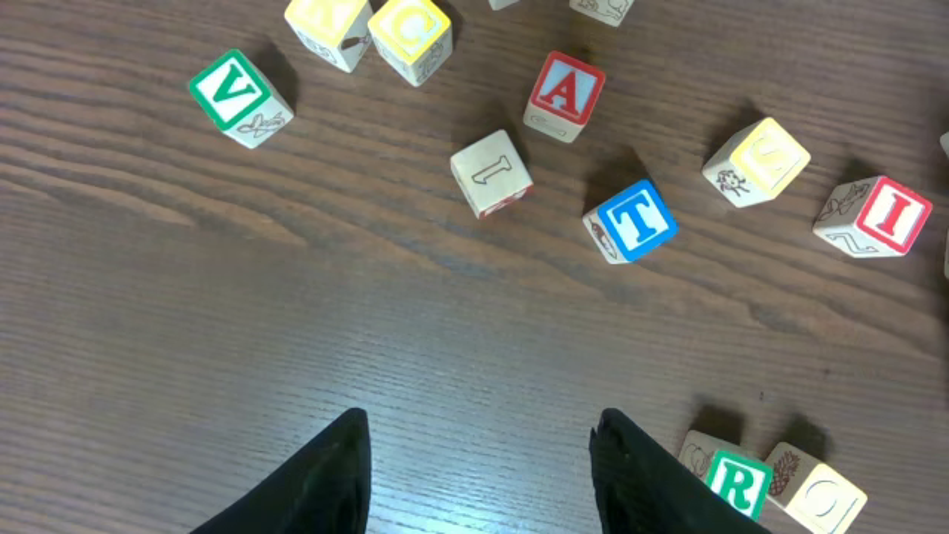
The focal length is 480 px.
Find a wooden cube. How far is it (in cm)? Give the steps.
Position in the image: (490, 169)
Edges: (475, 144), (506, 203)
Size in pixels = √((506 − 475)² + (203 − 144)²) = 67 px
Actual size ≈ 3.1 cm
Distance from the camera = focal length × actual size ÷ size in pixels = 480 × 3.1 ÷ 67 = 22.2 cm
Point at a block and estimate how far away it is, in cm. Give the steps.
Position in the image: (239, 98)
Edges: (213, 122), (265, 81)
Size in pixels = √((265 − 213)² + (122 − 81)²) = 66 px
Actual size ≈ 3.1 cm
Distance from the camera = focal length × actual size ÷ size in pixels = 480 × 3.1 ÷ 66 = 22.5 cm
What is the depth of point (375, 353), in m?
0.25
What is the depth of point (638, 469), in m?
0.07
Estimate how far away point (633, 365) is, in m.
0.26
